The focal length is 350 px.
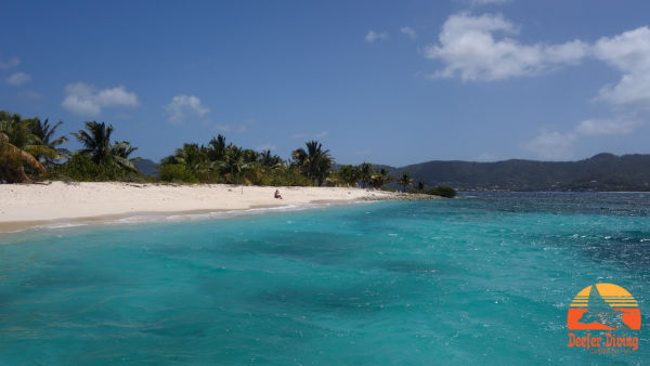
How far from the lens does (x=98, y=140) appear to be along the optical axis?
32281 millimetres

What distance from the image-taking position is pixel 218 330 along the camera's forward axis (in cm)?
495

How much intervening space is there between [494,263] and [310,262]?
5041 millimetres

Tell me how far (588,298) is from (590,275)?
215 centimetres

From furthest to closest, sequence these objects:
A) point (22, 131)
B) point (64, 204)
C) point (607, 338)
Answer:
point (22, 131)
point (64, 204)
point (607, 338)

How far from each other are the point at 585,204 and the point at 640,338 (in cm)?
5284

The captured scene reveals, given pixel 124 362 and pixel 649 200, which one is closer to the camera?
pixel 124 362

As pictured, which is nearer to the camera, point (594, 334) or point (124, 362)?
point (124, 362)

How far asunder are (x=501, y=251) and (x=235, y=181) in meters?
35.9

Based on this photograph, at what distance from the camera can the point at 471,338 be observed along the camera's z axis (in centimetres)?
484

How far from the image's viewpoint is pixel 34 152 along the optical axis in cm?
2548

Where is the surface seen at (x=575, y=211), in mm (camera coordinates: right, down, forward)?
(23325, 2670, 32312)

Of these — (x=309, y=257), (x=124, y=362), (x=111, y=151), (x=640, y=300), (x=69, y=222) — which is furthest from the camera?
(x=111, y=151)

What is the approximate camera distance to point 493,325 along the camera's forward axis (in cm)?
530

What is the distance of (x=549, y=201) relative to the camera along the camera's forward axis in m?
54.4

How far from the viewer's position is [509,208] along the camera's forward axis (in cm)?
3709

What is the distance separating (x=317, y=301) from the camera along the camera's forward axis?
626cm

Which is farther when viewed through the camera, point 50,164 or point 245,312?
point 50,164

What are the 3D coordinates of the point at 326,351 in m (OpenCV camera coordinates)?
(0.02, 2.11, 4.36)

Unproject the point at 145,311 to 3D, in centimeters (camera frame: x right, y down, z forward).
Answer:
(-294, 210, 570)

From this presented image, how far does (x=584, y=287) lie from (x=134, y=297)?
9.01 m

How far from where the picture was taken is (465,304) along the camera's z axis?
620cm

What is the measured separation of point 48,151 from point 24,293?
25.4 m
